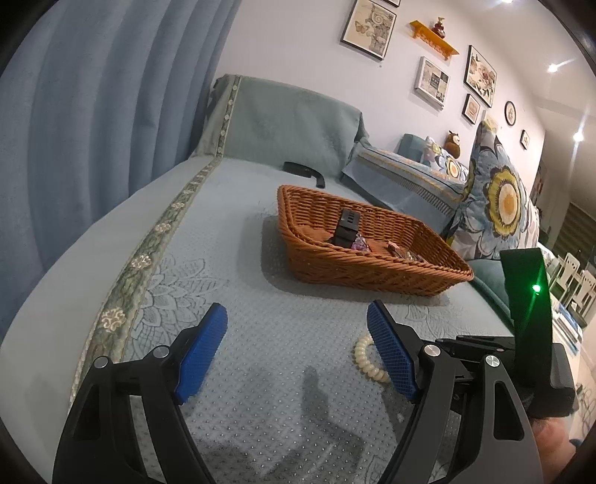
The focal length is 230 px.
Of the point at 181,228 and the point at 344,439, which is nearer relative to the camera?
the point at 344,439

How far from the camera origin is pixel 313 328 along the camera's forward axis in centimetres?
20.0

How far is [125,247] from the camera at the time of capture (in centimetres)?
22.6

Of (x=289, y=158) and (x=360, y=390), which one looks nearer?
(x=360, y=390)

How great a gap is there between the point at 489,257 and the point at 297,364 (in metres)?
0.582

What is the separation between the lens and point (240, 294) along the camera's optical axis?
21.5 cm

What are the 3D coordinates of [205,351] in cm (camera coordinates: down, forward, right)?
(4.6, 8.8, -4.1)

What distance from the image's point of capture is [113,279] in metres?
0.175

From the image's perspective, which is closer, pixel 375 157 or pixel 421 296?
pixel 421 296

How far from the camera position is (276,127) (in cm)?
101.9

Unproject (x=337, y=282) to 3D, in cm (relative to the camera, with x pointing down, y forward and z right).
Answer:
(4.2, 26.2, 4.5)

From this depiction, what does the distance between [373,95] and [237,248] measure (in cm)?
142.1

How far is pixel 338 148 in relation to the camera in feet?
3.679

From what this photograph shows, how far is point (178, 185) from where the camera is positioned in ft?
1.526

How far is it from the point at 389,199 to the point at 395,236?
42.8cm

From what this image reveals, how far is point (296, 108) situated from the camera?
1013 mm

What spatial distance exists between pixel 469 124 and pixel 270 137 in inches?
67.53

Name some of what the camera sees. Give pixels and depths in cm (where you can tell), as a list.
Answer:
- blue curtain (93, 112)
- basket (358, 268): 23.2 cm
